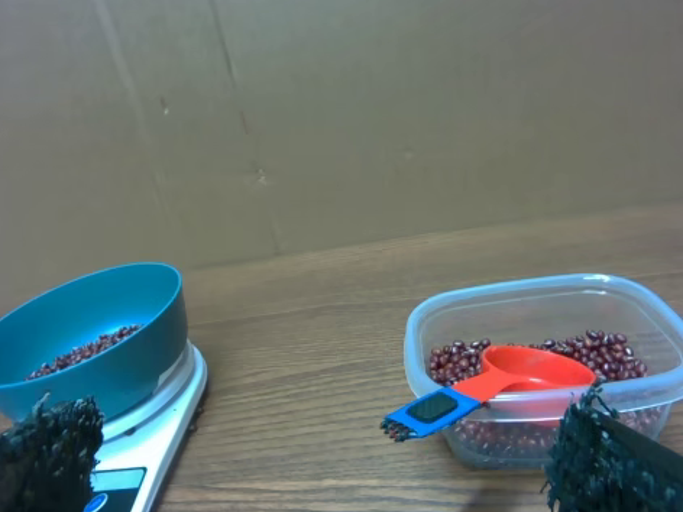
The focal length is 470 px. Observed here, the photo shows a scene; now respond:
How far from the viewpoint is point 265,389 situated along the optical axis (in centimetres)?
40.4

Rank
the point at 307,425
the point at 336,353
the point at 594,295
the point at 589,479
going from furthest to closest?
the point at 336,353 > the point at 307,425 > the point at 594,295 > the point at 589,479

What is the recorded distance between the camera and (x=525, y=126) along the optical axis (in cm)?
55.5

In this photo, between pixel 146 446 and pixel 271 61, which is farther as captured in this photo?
pixel 271 61

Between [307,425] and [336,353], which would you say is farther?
[336,353]

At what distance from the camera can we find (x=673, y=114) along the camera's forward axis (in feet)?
1.75

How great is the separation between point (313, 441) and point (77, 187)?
52.2cm

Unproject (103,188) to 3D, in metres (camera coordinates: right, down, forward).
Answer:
(-0.332, -0.094, 0.644)

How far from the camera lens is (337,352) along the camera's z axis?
432 millimetres

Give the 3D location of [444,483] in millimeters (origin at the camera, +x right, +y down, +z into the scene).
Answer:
(64, 140, 290)

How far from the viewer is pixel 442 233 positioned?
620 mm

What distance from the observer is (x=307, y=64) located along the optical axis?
1.799 ft

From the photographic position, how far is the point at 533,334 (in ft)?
1.14

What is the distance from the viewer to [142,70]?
1.868 ft

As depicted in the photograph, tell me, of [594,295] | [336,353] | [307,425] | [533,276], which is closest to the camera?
[594,295]

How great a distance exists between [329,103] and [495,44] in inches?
7.79

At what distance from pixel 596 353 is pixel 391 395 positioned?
14.8cm

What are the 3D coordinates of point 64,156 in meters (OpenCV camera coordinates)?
(-0.379, -0.136, 0.630)

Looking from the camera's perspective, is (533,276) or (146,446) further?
(533,276)

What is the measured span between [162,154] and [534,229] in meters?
0.48

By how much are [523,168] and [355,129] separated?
211 mm

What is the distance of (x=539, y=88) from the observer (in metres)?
0.54

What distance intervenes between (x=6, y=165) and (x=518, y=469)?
72.7cm
